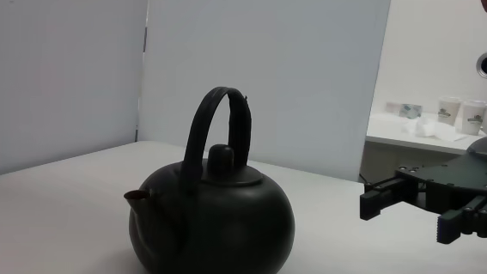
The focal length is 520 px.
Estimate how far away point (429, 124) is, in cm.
188.9
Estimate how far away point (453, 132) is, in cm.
188.9
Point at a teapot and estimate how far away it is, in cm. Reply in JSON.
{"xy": [213, 220], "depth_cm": 37.4}
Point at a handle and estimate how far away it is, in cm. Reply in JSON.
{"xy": [240, 118], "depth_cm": 45.0}
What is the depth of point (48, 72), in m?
0.70
